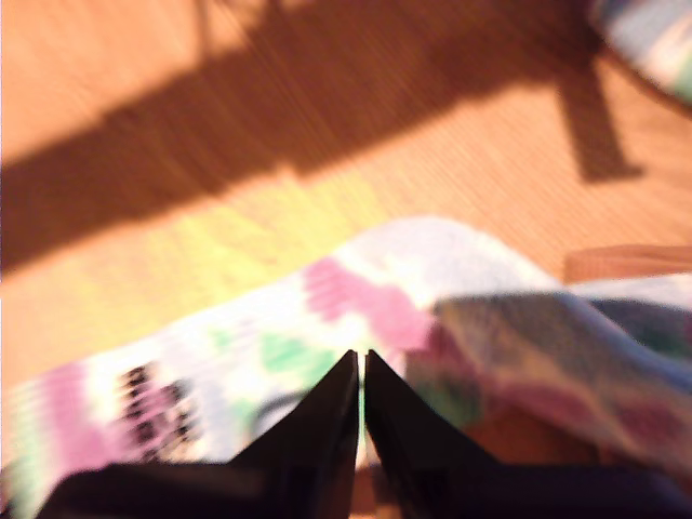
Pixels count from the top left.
1. What's the distance to point (340, 316) from the camera position?
18.4 centimetres.
2. Determine whether point (599, 212) is located at a distance greater than 7 centimetres from the camera. (yes/no)
Yes.
3. Tell me the distance from the viewpoint to point (585, 425).
16.8 centimetres.
4. Distance between point (306, 353) and point (585, 425) please
10.0 centimetres.
5. Using depth, how far is point (340, 316) from point (553, 423)?
8.3 centimetres.
6. Not the pixel distance, the real one: how far is point (98, 460) from point (599, 212)?
20.8 centimetres.
7. Please tell me the depth of point (98, 460) as seen from the camera.
18.7 centimetres.
